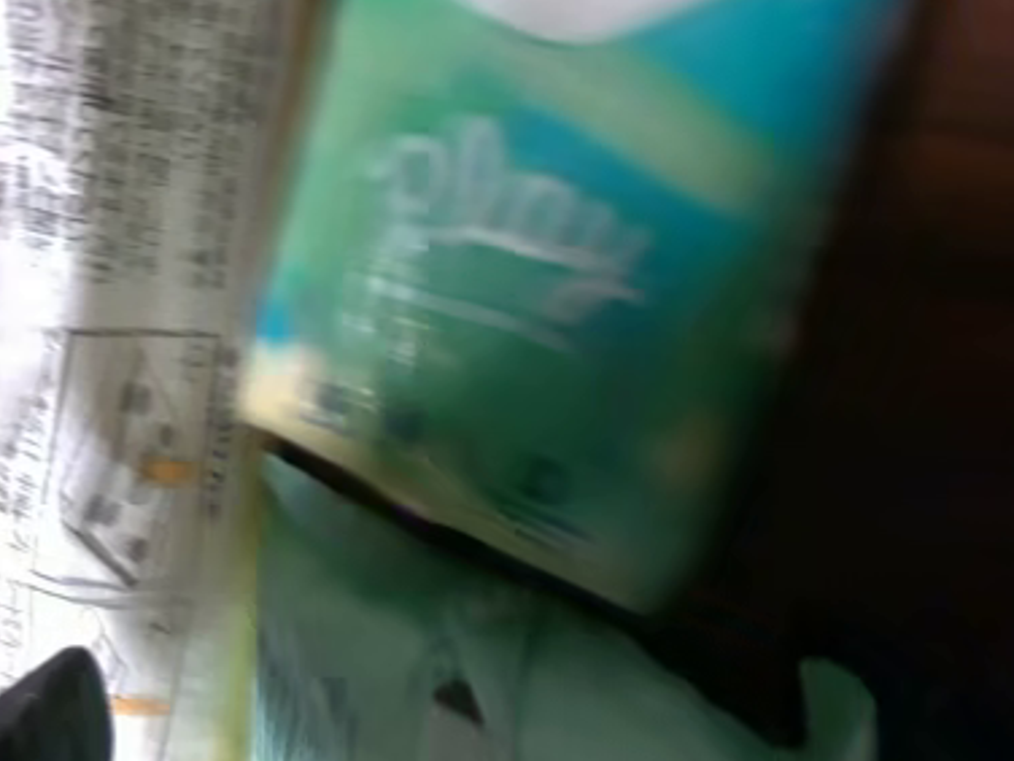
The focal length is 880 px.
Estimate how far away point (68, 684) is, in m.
0.086
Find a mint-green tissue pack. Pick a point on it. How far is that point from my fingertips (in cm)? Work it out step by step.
Where the fingertips would meet: at (419, 704), depth: about 9.5 cm
Mint-green tissue pack: at (600, 60), depth: about 7.3 cm
Ahead = object depth - fingertip depth = 7.3 - 9.5 = -2.2 cm
Right of the fingertips: about 1.5 cm
Down from the fingertips: about -6.2 cm
Distance = sqrt(ahead^2 + right^2 + down^2) = sqrt((-2.2)^2 + 1.5^2 + (-6.2)^2) = 6.7 cm
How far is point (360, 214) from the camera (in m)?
0.086
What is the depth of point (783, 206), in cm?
7.5
